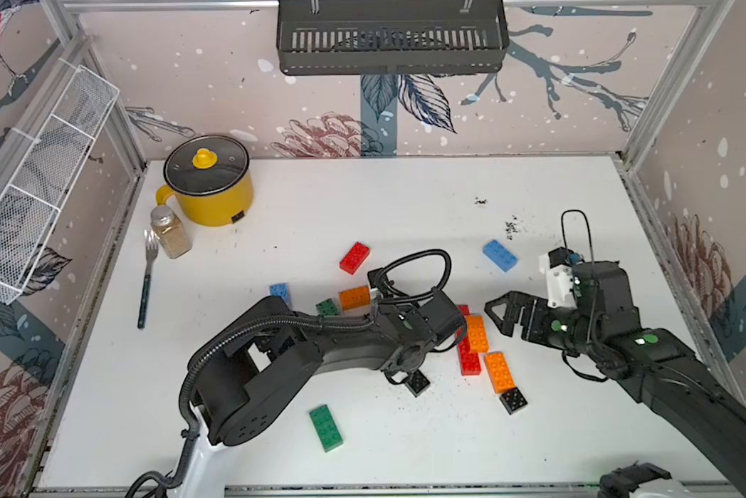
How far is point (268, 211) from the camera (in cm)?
114.1
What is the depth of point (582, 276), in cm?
66.4
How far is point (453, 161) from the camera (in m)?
1.26
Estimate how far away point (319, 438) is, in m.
0.82
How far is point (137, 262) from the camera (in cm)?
105.3
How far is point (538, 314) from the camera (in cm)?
74.2
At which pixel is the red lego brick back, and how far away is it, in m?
(355, 257), 1.032 m
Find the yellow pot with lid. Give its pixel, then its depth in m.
(208, 175), 1.134 m
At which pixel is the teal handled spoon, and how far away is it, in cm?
(151, 242), 107.1 cm
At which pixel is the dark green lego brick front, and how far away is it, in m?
(329, 437), 0.822 m
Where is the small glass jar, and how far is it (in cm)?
(174, 238), 101.6 cm
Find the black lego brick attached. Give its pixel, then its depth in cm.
(513, 400), 85.1 cm
